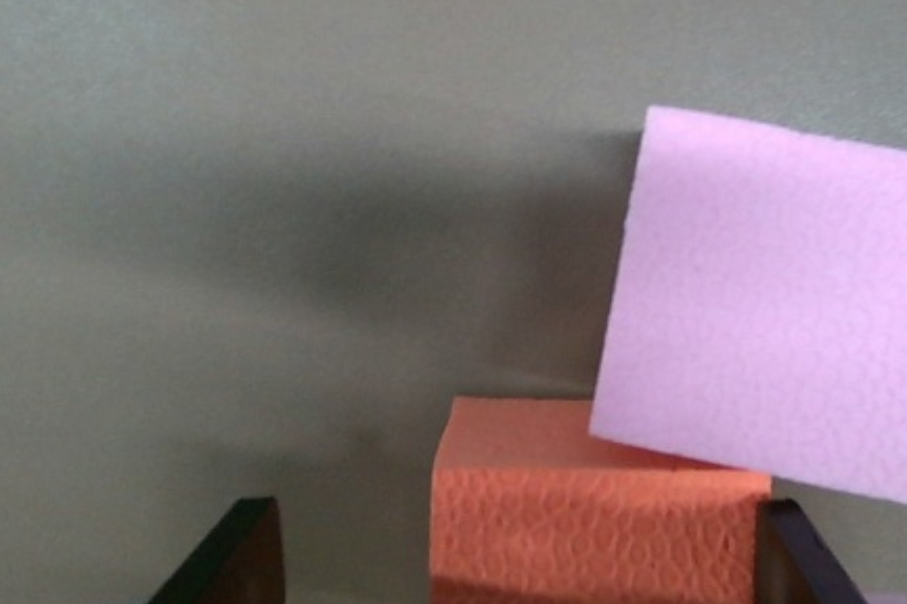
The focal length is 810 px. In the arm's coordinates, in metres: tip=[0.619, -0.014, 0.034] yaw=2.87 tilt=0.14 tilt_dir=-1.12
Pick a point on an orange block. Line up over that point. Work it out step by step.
Orange block: at (591, 563)
Going straight down, the gripper lands at: (520, 506)
Offset right in the image ≈ 0.016 m
Offset up in the image ≈ -0.002 m
Image right, in the arm's axes = (cos(yaw), sin(yaw)) = (cos(2.87), sin(2.87)) = (-0.963, 0.268)
Image up, in the arm's axes = (-sin(yaw), cos(yaw)) = (-0.268, -0.963)
Move = offset right × image right + offset up × image up = 0.016 × (-0.963, 0.268) + (-0.002) × (-0.268, -0.963) = (-0.015, 0.006) m
Target = tip + move = (0.619, -0.014) + (-0.015, 0.006) = (0.604, -0.008) m
Length of the move = √((-0.015)² + 0.006²) = 0.016 m
Already lined up (within 0.02 m)? 0.016 < 0.02, so yes
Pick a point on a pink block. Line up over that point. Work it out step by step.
Pink block: at (801, 269)
Going straight down, the gripper lands at: (520, 506)
Offset right in the image ≈ 0.053 m
Offset up in the image ≈ 0.050 m
Image right, in the arm's axes = (cos(yaw), sin(yaw)) = (cos(2.87), sin(2.87)) = (-0.963, 0.268)
Image up, in the arm's axes = (-sin(yaw), cos(yaw)) = (-0.268, -0.963)
Move = offset right × image right + offset up × image up = 0.053 × (-0.963, 0.268) + 0.050 × (-0.268, -0.963) = (-0.064, -0.034) m
Target = tip + move = (0.619, -0.014) + (-0.064, -0.034) = (0.555, -0.048) m
Length of the move = √((-0.064)² + (-0.034)²) = 0.072 m
Already lined up (within 0.02 m)? 0.072 ≥ 0.02, so no
